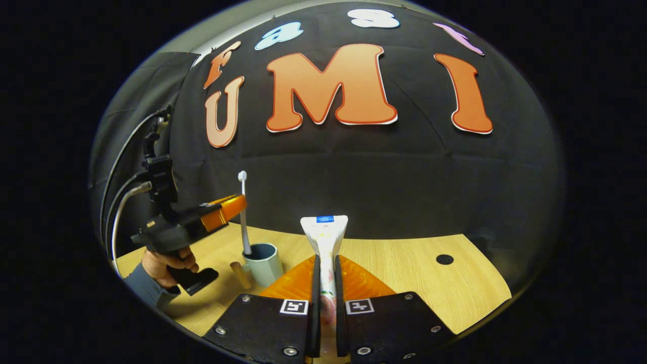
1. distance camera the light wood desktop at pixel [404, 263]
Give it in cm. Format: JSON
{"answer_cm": 32.4}
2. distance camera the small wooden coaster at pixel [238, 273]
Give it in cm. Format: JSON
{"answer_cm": 22.8}
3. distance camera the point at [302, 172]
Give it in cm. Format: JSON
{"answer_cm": 45.2}
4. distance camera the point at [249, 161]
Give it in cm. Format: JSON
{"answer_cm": 49.6}
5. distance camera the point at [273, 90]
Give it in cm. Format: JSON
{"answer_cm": 39.3}
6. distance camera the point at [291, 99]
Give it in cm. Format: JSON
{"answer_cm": 38.5}
